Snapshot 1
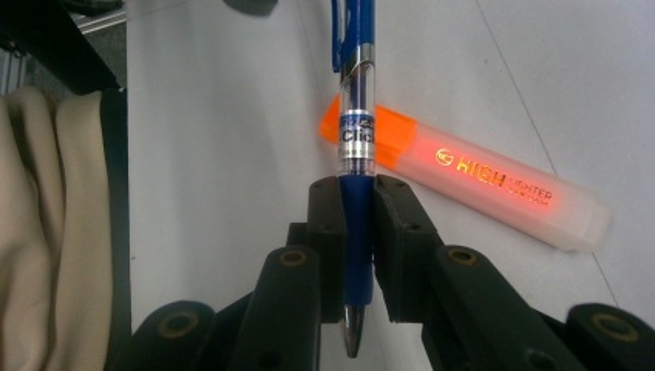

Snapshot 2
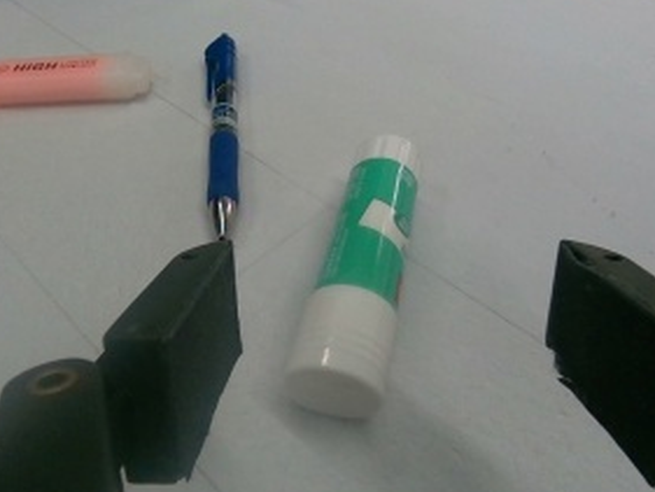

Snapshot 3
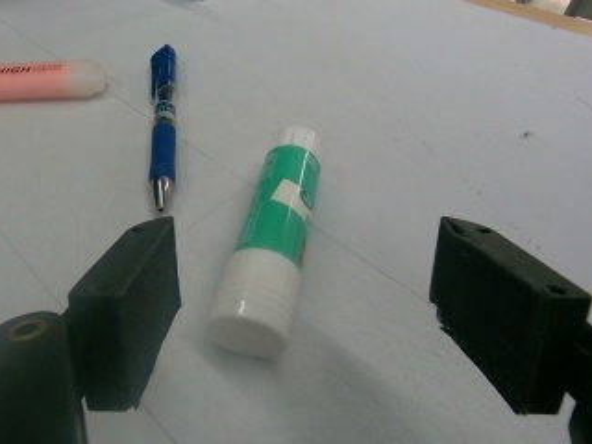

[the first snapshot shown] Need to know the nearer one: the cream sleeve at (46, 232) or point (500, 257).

Point (500, 257).

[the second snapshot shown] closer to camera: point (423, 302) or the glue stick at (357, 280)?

The glue stick at (357, 280).

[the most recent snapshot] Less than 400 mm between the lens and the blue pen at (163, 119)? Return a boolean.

True

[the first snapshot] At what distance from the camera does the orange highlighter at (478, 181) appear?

134 mm.

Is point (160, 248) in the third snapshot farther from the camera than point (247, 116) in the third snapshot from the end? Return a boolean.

False

